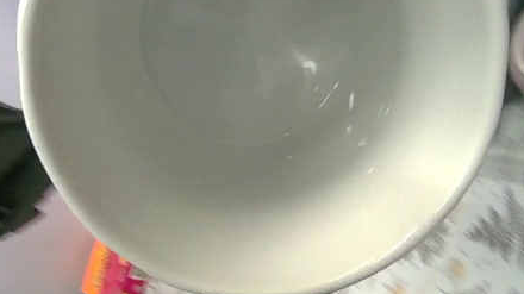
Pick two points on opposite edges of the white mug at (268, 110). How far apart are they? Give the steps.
Real span: about 9.2 cm
Edge pixels: (25, 110), (498, 110)
Apparent span = 498 - 25 = 473 px
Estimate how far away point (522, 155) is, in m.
0.383
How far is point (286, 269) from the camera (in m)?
0.109
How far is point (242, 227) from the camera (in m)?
0.120
